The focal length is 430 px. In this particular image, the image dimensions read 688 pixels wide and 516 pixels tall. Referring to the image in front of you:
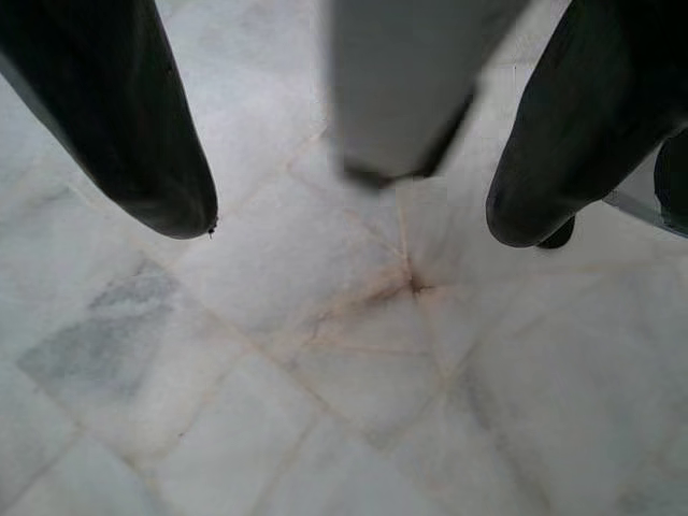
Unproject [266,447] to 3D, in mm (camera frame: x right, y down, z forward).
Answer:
(-110, 255, 585)

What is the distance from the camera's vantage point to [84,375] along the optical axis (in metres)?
0.59

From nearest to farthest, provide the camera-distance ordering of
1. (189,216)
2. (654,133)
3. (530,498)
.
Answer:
(654,133) < (189,216) < (530,498)

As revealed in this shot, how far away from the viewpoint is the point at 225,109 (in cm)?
58.7

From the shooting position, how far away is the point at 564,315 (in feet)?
1.92

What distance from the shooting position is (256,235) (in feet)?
1.94

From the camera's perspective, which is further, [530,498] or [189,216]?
[530,498]

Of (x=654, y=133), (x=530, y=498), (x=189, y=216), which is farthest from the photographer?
(x=530, y=498)

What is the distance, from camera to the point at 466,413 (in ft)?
1.91

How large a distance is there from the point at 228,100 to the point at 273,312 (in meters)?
0.30

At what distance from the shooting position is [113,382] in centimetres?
58.9

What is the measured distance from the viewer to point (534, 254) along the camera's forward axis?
0.59 metres

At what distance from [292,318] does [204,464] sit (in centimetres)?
23.7

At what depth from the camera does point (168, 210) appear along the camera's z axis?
0.08 meters

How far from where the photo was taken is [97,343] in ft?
1.94

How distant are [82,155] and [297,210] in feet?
1.73

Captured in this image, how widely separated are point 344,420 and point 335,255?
8.96 inches

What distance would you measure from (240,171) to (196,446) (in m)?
0.39

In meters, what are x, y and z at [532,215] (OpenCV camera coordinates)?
(0.038, -0.010, 0.086)

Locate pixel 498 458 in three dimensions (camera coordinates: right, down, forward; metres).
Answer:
(0.209, 0.268, 0.582)

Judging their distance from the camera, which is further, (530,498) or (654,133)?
(530,498)

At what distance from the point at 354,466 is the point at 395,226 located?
0.33 meters
